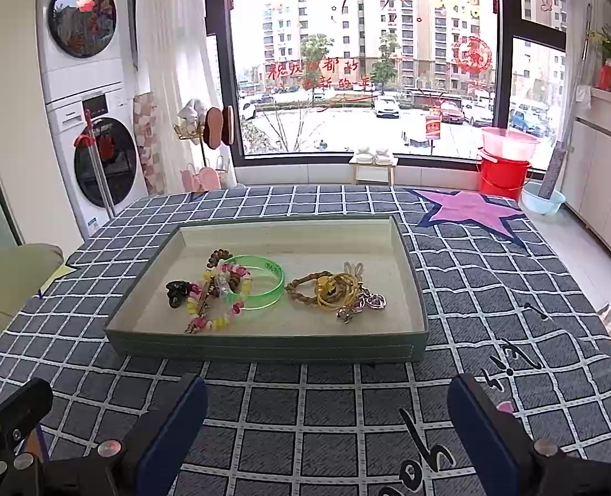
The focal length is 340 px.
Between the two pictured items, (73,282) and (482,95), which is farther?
(482,95)

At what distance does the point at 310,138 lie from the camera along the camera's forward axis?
2.167 metres

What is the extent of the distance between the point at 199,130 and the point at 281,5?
947 millimetres

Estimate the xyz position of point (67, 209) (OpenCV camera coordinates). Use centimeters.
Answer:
(-90.8, -17.4, 105.8)

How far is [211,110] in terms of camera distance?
1737 millimetres

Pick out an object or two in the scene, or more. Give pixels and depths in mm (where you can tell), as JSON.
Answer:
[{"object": "grey-green tray", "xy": [274, 350], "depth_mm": 258}, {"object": "green bangle", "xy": [261, 287]}, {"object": "checked tablecloth", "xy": [313, 441], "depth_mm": 204}, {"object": "pastel bead bracelet", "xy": [219, 306]}]

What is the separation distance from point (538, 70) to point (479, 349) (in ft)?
7.272

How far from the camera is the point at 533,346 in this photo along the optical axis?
25.1cm

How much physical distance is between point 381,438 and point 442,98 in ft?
6.984

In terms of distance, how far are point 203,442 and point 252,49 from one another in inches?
87.45

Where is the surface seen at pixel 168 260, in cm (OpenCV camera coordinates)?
(-17.5, 1.3, 40.8)

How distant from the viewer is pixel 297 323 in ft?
1.005

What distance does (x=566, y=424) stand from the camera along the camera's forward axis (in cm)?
17.6

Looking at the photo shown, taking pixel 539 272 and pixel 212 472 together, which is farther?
pixel 539 272

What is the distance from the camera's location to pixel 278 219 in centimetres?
43.4

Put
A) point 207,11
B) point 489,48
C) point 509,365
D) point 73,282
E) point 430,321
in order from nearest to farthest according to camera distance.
point 509,365 → point 430,321 → point 73,282 → point 489,48 → point 207,11

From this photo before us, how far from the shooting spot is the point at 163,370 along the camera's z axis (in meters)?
0.267

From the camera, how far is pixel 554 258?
0.374 meters
